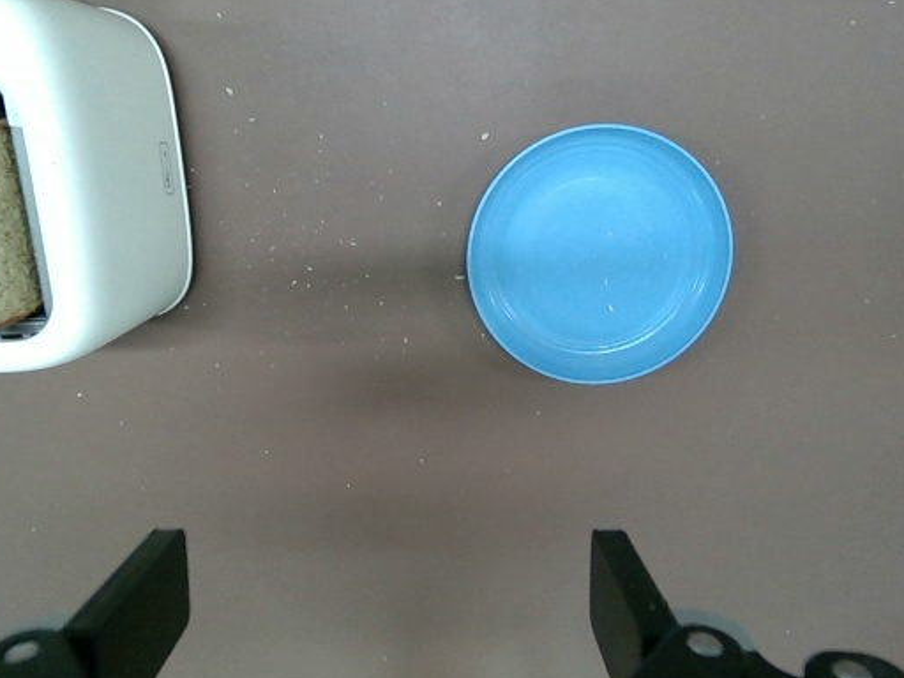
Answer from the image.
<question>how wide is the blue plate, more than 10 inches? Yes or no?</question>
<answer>no</answer>
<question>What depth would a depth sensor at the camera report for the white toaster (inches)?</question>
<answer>15.9 inches</answer>
